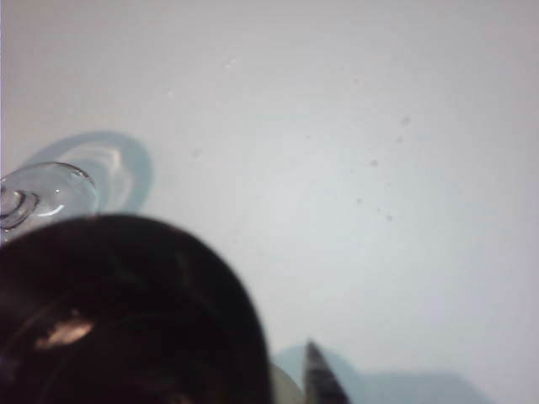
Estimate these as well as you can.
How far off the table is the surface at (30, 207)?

approx. 1.5 cm

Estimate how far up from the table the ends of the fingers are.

approx. 6.5 cm

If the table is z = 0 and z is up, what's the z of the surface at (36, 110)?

approx. 0.0 cm

